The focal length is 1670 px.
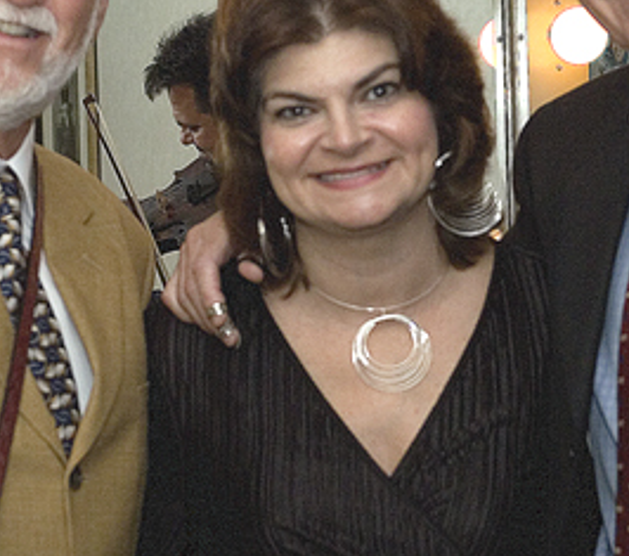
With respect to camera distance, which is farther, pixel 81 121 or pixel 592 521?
pixel 81 121

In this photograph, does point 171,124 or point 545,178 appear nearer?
point 545,178

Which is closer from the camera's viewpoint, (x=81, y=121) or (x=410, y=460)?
(x=410, y=460)

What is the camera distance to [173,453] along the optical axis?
6.09 feet

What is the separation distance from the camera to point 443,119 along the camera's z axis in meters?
1.88

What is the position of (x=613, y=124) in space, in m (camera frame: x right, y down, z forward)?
(0.34, -0.18, 1.94)

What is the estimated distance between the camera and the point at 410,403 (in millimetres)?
1805

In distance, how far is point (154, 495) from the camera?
1867mm

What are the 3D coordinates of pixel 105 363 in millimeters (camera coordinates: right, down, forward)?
(-215, 87, 1707)

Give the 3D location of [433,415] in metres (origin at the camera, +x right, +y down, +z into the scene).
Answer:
(0.13, 0.15, 1.78)

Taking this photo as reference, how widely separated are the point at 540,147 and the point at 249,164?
40 centimetres

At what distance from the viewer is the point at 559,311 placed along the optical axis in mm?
1795

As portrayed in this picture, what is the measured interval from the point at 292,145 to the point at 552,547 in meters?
0.50

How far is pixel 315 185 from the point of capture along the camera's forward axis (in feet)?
5.85

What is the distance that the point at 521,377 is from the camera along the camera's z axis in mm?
1811

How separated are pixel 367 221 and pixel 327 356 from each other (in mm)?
172

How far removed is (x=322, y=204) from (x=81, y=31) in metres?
0.32

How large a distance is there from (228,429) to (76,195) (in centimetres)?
32

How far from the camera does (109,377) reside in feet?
5.59

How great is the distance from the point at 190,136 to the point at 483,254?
44.2 inches

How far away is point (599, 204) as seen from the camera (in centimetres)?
184
